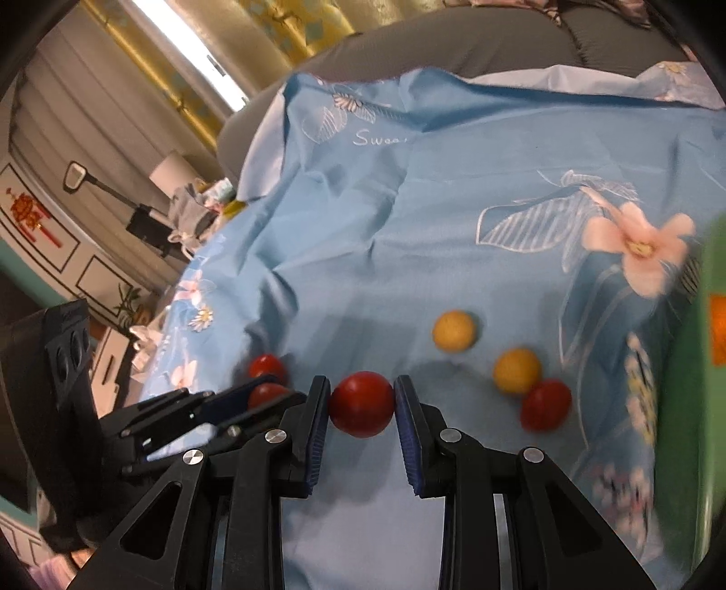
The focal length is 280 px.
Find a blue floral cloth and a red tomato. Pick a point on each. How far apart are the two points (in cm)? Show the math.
Blue floral cloth: pixel (558, 218), depth ≈ 14.6 cm
Red tomato: pixel (361, 402), depth ≈ 11.0 cm
Difference in the image plane ≈ 16.6 cm
Depth difference = 14.6 - 11.0 = 3.6 cm
Straight-line distance = √(difference in the image plane² + depth difference²) = √(16.6² + 3.6²) = 17.0 cm
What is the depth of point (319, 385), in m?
0.112
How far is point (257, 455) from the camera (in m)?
0.067
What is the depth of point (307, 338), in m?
0.238
